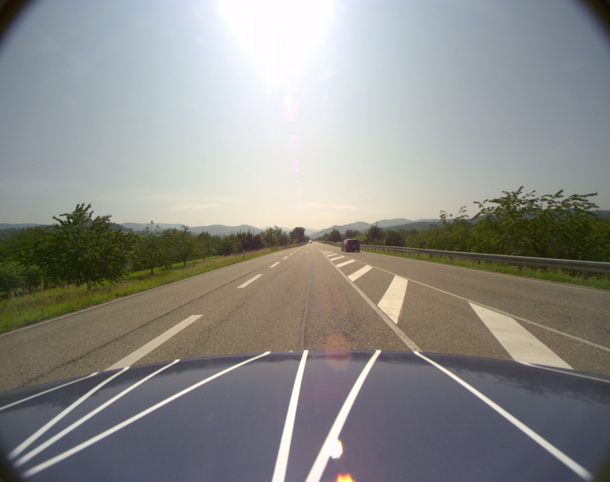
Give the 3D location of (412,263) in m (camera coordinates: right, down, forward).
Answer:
(6.86, 1.32, 13.76)

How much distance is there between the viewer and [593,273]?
644 centimetres

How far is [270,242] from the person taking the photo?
49.3m

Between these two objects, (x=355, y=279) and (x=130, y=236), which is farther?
(x=130, y=236)

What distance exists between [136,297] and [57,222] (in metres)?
16.7

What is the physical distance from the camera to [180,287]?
915 centimetres

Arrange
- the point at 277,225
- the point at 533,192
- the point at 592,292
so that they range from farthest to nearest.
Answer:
1. the point at 277,225
2. the point at 533,192
3. the point at 592,292

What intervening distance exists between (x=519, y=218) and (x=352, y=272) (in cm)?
1493

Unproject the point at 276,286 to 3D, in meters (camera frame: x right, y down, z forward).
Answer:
(-1.13, 1.64, 8.15)

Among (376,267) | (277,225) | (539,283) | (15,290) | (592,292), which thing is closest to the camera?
(592,292)

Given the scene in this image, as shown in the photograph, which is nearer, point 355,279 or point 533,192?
point 355,279

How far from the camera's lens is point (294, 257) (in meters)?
21.9

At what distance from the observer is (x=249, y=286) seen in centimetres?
842

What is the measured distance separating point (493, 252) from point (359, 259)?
9975 millimetres

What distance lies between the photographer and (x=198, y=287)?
29.0 ft

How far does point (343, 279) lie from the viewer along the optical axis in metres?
9.19

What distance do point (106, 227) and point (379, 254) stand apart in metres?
25.2

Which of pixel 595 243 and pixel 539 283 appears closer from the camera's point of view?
pixel 539 283

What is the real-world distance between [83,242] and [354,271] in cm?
2172

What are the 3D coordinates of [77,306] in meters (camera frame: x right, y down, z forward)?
(-7.67, 2.13, 7.19)

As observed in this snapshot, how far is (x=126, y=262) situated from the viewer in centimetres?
2016

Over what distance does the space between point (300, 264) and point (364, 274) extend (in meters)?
6.11

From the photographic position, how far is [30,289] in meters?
20.2
